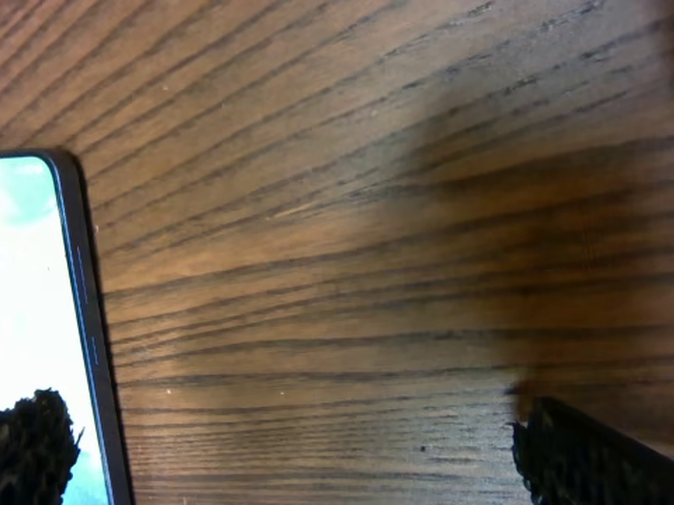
Please report how much more distance separates the camera from pixel [327, 335] than from pixel [424, 49]. Reply in plain English.
Answer:
The gap is 2.2 cm.
What distance separates pixel [246, 174] from the camera? Reply in plain English.
Answer:
Looks like 11.9 cm.
Which of pixel [318, 408] and pixel [10, 354] is at the greater distance from the camera? Reply in plain English.
Answer:
Pixel [10, 354] lies farther out.
What's the depth of pixel [125, 93] in this frame? Reply in plain English.
Answer:
Somewhere near 12.6 cm.
Give me the depth of pixel [409, 264]. Reply in plain English.
Answer:
10.9 cm.
Estimate the distance that separates pixel [318, 408] and pixel [125, 93]. Reply in plain English.
Answer:
Straight line: 10.5 cm.
